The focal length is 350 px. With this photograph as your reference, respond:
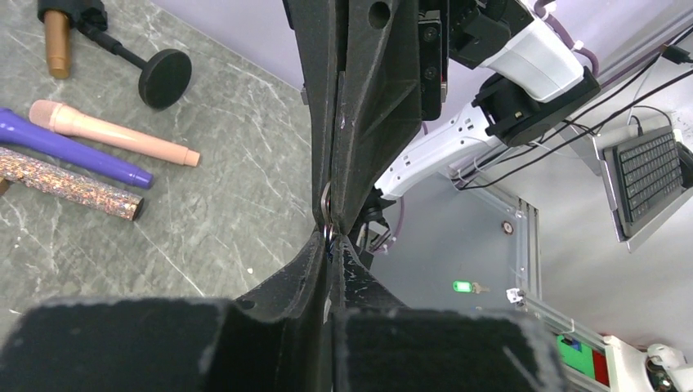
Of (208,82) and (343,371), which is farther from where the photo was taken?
(208,82)

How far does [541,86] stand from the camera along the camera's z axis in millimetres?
383

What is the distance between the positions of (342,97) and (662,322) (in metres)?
2.060

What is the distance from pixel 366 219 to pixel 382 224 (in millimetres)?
121

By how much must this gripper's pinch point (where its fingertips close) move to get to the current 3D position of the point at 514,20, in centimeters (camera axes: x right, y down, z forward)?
(13.2, -14.9, 11.0)

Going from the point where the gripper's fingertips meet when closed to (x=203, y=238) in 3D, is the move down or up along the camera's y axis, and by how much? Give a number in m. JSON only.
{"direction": "down", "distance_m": 0.047}

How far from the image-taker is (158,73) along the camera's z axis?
570mm

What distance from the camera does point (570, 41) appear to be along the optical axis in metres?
0.384

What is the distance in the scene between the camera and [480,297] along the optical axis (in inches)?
30.49

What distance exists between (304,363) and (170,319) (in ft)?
0.120

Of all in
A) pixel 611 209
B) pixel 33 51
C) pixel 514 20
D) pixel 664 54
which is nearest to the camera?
pixel 514 20

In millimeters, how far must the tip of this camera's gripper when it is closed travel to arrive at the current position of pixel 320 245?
26

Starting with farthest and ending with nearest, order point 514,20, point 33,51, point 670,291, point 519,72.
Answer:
point 670,291, point 33,51, point 519,72, point 514,20

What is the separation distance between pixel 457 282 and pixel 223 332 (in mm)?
791

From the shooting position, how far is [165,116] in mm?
634

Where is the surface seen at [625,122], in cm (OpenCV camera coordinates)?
(50.3, -13.5, 62.7)

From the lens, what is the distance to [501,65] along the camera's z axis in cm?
33.6

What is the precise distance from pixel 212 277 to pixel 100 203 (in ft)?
0.628

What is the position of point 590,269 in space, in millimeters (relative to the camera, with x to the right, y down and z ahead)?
(964, 279, 1374)

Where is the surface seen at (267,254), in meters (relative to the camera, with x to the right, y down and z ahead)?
(-0.134, 0.096, 0.605)

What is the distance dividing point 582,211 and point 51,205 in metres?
1.344

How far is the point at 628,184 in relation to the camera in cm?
54.8

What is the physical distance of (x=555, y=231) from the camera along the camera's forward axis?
123.1 cm

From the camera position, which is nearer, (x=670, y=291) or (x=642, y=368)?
(x=642, y=368)

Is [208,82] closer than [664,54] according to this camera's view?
No

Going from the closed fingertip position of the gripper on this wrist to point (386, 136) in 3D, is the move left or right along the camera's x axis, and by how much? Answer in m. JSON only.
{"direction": "right", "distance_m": 0.025}

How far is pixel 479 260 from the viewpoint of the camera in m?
0.822
